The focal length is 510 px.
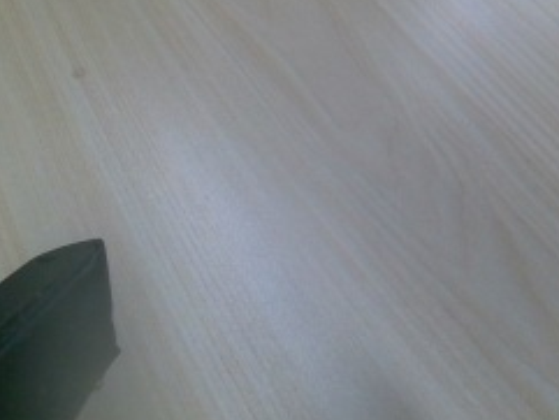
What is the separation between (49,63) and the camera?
0.708 ft

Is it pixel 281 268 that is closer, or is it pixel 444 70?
pixel 281 268

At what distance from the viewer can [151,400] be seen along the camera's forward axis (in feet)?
0.49

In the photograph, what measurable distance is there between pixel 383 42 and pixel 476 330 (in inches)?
5.38

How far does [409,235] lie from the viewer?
0.18 metres

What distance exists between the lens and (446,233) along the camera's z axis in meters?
0.18

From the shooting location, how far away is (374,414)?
14.8 centimetres

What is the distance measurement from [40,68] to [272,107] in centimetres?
9.7

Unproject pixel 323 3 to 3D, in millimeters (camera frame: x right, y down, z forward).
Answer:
(22, -99, 244)

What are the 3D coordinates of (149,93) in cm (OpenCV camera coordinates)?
(-5.3, -4.7, 21.0)

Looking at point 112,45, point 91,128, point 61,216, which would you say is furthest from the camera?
point 112,45

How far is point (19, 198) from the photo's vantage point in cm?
18.2

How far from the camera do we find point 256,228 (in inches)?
7.05

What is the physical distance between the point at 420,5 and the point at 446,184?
0.348 ft

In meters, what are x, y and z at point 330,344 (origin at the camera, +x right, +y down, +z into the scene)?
(0.016, 0.043, 0.159)

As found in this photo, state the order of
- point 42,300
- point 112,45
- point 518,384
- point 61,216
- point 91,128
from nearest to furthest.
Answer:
point 42,300
point 518,384
point 61,216
point 91,128
point 112,45

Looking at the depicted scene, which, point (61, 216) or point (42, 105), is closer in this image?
point (61, 216)

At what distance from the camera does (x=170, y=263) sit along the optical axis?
0.17 metres

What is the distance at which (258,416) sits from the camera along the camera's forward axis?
147 millimetres

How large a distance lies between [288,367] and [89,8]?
0.606ft

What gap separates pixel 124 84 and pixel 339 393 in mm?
148

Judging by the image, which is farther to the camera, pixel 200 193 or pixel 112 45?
pixel 112 45
